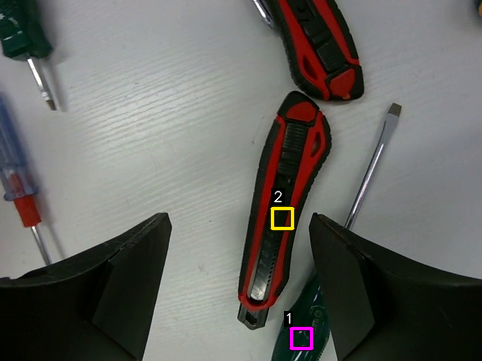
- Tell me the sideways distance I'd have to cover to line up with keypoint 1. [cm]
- Looks like 4.1 cm right.
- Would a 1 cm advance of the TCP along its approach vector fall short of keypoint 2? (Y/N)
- Y
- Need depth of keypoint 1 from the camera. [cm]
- The depth is 19.1 cm.
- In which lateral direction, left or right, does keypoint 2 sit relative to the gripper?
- Right for keypoint 2.
